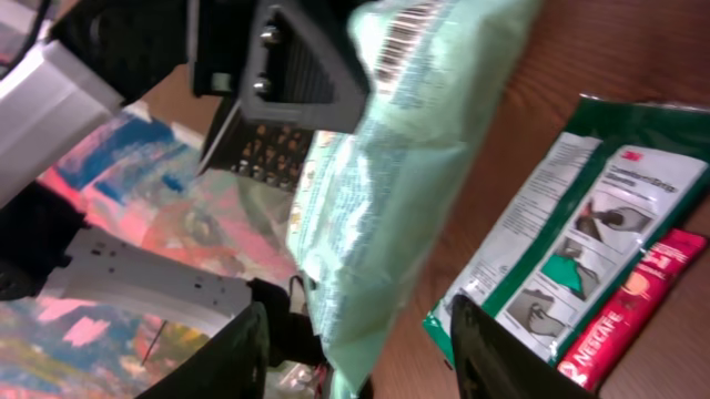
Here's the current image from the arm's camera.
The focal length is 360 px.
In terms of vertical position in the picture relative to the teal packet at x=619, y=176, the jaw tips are further down.
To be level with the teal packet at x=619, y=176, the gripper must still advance 20.7 cm.
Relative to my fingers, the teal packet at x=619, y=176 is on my right.
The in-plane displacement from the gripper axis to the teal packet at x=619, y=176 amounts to 22.1 cm right and 3.6 cm down.
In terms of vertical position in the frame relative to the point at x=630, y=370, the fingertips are further up.
